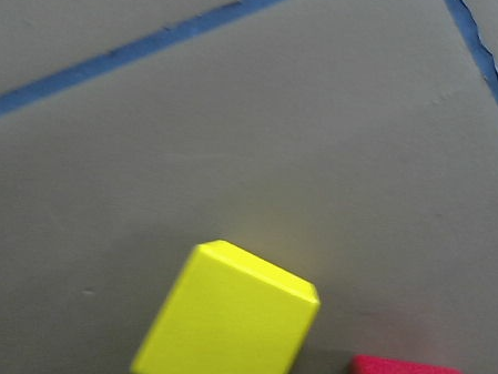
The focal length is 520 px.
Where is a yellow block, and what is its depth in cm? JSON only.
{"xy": [224, 337], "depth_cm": 18.3}
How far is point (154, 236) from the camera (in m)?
0.234
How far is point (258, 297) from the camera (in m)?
0.185
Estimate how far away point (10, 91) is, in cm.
24.1
